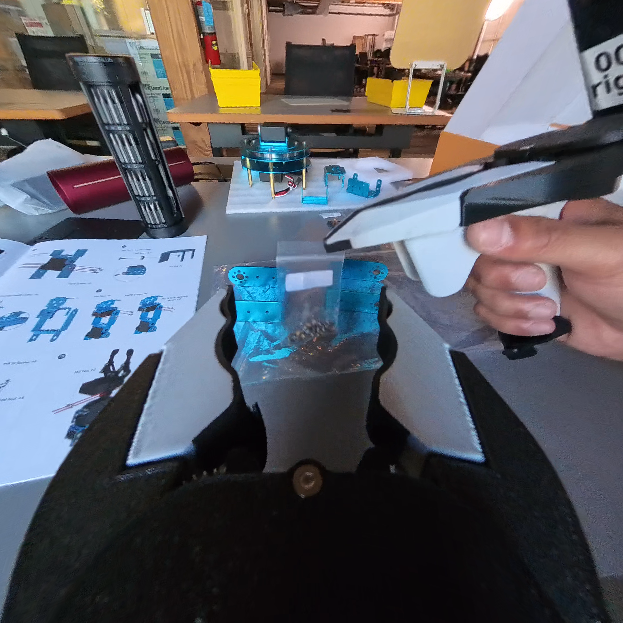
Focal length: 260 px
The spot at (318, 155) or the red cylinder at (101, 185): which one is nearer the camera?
red cylinder at (101, 185)
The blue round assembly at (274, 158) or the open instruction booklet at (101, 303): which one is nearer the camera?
open instruction booklet
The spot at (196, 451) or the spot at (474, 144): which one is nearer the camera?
spot at (196, 451)
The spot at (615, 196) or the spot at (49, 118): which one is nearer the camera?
spot at (615, 196)
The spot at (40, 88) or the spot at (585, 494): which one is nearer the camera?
spot at (585, 494)
